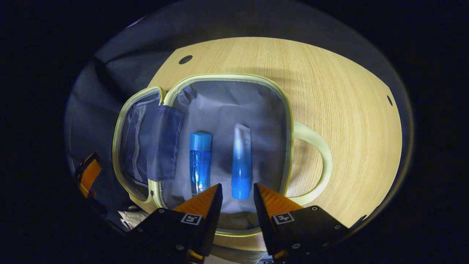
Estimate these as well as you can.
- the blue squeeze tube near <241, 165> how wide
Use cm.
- 3.0 centimeters or so.
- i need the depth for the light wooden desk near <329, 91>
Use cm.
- Somewhere near 19.4 centimeters.
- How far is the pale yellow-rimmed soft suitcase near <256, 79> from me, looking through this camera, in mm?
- 162 millimeters or so.
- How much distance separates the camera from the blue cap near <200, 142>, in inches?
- Roughly 8.0 inches.
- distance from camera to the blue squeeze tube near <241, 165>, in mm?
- 177 millimeters.
